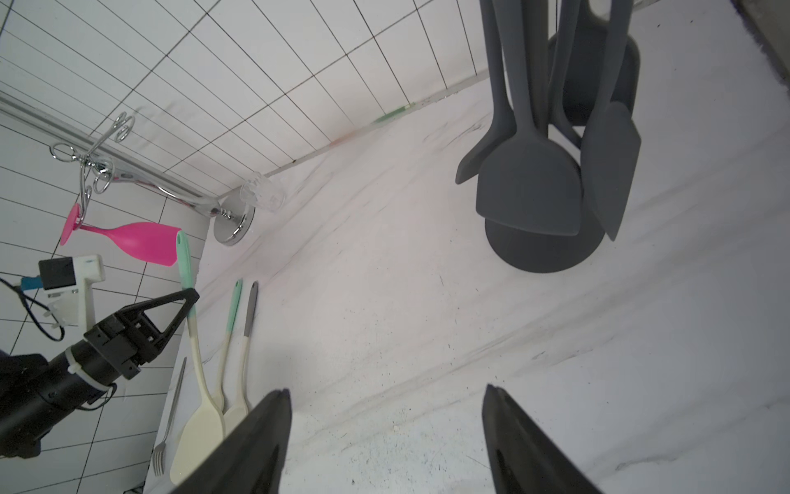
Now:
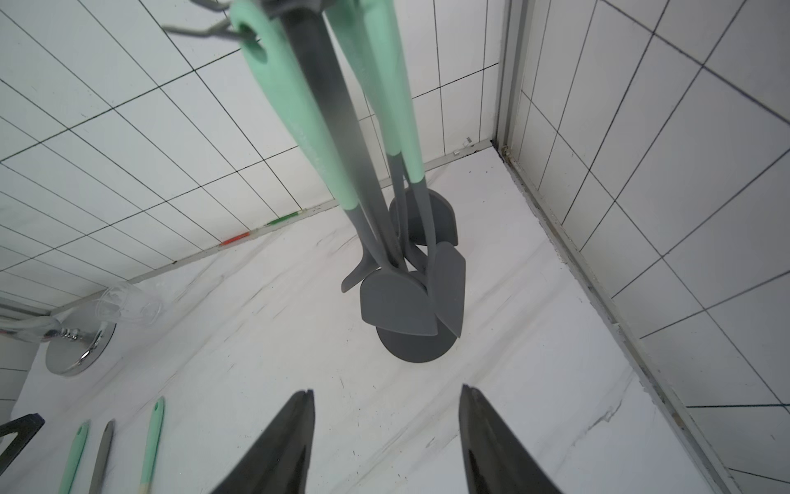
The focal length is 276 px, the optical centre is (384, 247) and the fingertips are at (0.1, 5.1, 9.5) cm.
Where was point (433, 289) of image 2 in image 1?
[589, 167]
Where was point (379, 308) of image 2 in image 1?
[503, 194]
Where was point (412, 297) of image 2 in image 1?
[555, 176]
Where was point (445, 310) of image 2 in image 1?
[597, 199]
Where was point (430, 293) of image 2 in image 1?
[583, 172]
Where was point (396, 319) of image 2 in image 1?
[522, 211]
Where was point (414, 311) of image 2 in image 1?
[551, 198]
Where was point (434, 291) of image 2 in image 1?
[590, 170]
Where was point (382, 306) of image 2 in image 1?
[508, 191]
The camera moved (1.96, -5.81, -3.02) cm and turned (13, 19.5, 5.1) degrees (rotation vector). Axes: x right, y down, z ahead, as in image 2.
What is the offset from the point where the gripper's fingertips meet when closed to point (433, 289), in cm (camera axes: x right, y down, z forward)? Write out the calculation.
Match in image 1: (589, 167)
Lens distortion: small, but non-square pixels can throw off triangulation
Depth ≈ 29.3 cm
Right of the camera ≈ 5.3 cm
Down from the camera ≈ 4.2 cm
From the fingertips = (right, down, depth) - fingertips = (5.3, 4.2, 29.3) - (0.1, 5.1, 9.5) = (5.2, -0.9, 19.8) cm
If I closed now, would that point be between the fingertips? no
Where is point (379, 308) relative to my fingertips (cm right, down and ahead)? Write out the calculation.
Match in image 1: (503, 194)
Lens distortion: small, but non-square pixels can throw off triangulation
Depth ≈ 32.4 cm
Right of the camera ≈ -0.5 cm
Down from the camera ≈ 6.7 cm
From the fingertips = (right, down, depth) - fingertips = (-0.5, 6.7, 32.4) - (0.1, 5.1, 9.5) = (-0.6, 1.6, 22.9) cm
If I closed now, would that point be between the fingertips? no
